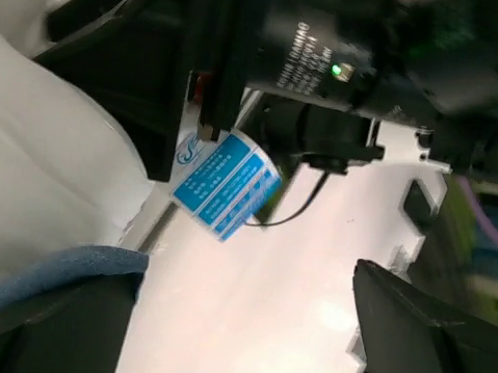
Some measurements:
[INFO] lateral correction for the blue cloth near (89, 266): 0.043 m to the left
